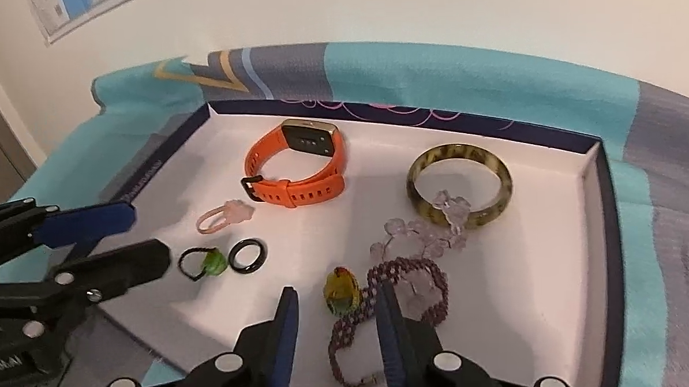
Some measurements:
**Question:** Perspective aside, which is smaller, the orange smartwatch or the yellow charm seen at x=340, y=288?
**Answer:** the yellow charm

**Question:** Which 3D move takes the yellow charm seen at x=340, y=288 to the orange smartwatch seen at x=311, y=137, stated as camera left/right, up/down and forward/back distances? Report lengths in cm.
**Answer:** 1.8 centimetres left; 8.4 centimetres up; 7.1 centimetres forward

